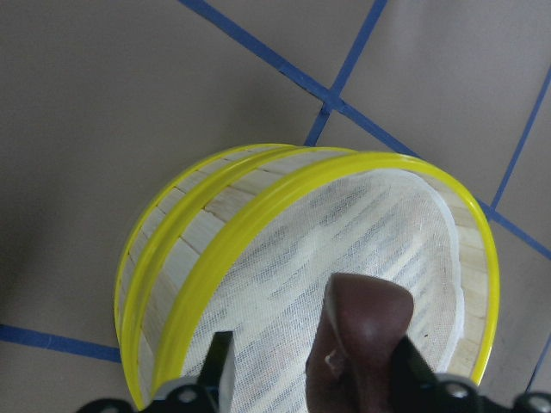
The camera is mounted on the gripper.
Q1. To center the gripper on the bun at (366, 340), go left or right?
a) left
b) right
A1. b

